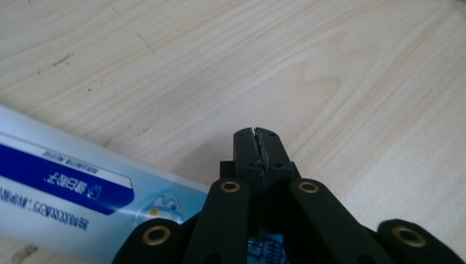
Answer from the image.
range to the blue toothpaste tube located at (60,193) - 10.2 cm
